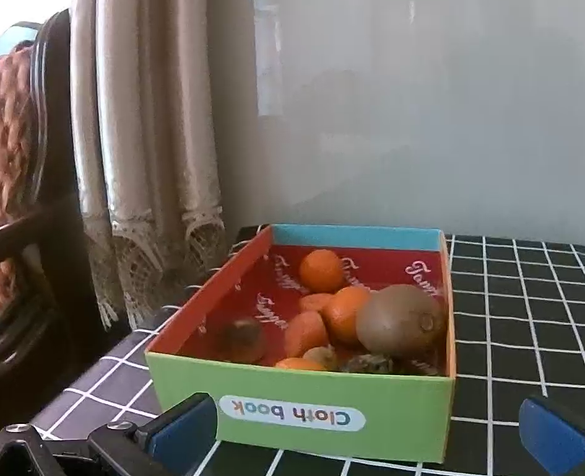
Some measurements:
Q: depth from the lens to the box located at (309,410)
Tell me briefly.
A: It's roughly 214 mm from the lens.
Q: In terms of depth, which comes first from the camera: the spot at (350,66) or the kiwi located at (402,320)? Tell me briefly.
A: Pretty sure it's the kiwi located at (402,320).
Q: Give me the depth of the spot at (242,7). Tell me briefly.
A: Looks like 633 mm.
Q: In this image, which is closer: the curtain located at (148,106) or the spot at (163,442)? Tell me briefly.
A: The spot at (163,442) is in front.
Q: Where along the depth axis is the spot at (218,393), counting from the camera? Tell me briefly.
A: Approximately 224 mm.
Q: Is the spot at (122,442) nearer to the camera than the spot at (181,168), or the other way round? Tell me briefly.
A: The spot at (122,442) is closer to the camera.
